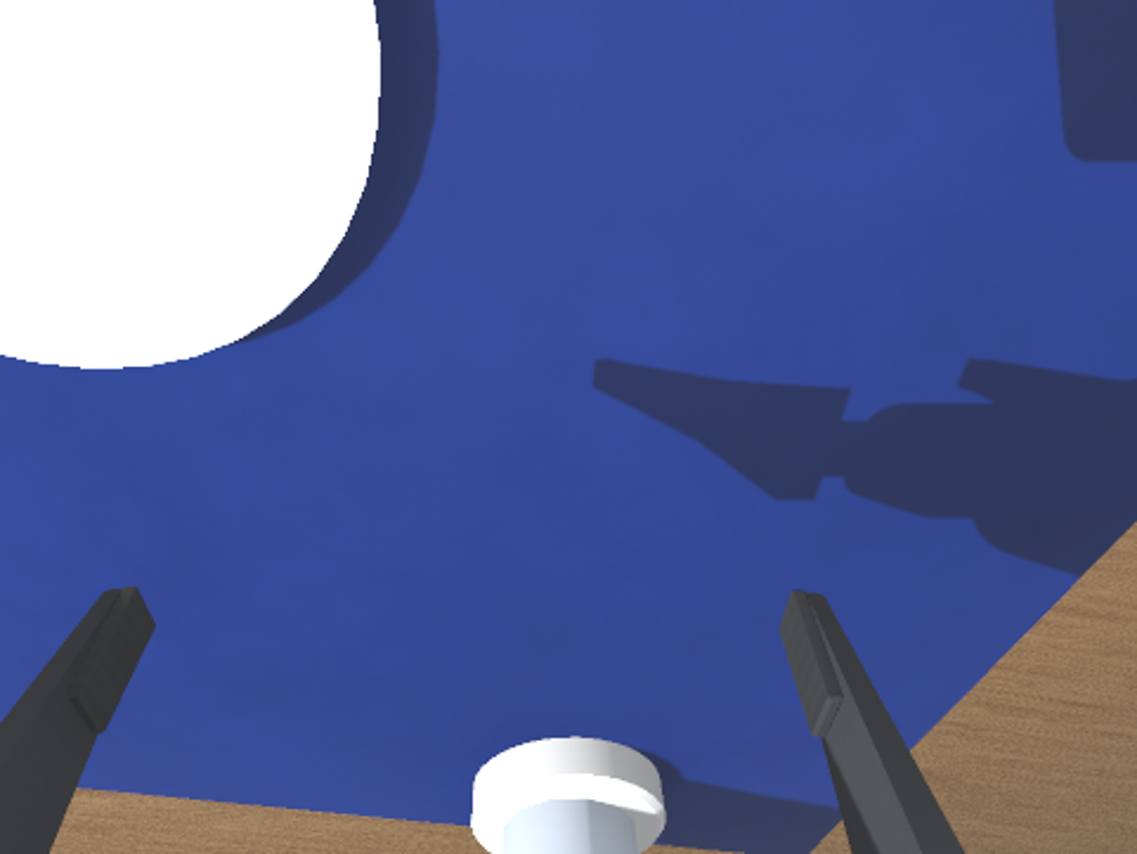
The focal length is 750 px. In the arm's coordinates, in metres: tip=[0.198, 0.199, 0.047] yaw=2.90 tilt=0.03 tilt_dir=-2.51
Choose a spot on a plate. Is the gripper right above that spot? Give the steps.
Plate: pixel (138, 154)
Where the gripper would land: (489, 284)
Offset right in the image ≈ -0.081 m
Offset up in the image ≈ 0.036 m
Image right, in the arm's axes = (cos(yaw), sin(yaw)) = (cos(2.90), sin(2.90)) = (-0.971, 0.239)
Image up, in the arm's axes = (-sin(yaw), cos(yaw)) = (-0.239, -0.971)
Move = offset right * image right + offset up * image up = -0.081 * (-0.971, 0.239) + 0.036 * (-0.239, -0.971) = (0.070, -0.054) m
Goal = tip + move = (0.198, 0.199) + (0.070, -0.054) = (0.268, 0.145) m
Length of the move = sqrt(0.070^2 + (-0.054)^2) = 0.088 m
Lined up (within 0.02 m)? 0.088 >= 0.02, so no
